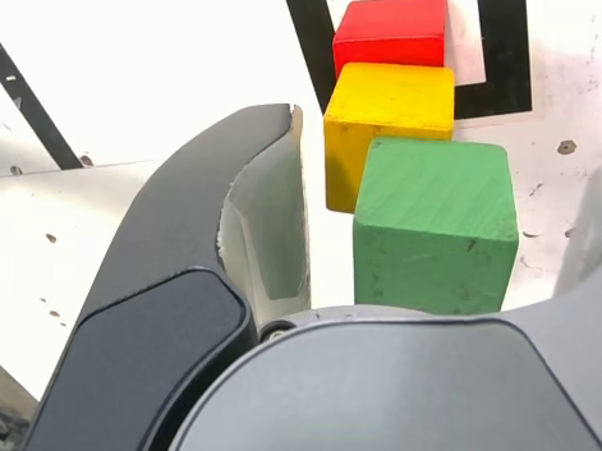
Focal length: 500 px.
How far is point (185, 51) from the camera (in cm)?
25.1
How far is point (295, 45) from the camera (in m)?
0.23
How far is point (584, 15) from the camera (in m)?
0.20
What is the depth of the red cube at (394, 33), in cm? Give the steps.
True size: about 4.0 cm
Endpoints: (334, 40), (446, 28)
Apparent size = sqrt((446 - 334)^2 + (40 - 28)^2) = 113 px
Distance from the camera = focal length * true size / apparent size = 500 * 4.0 / 113 = 17.7 cm
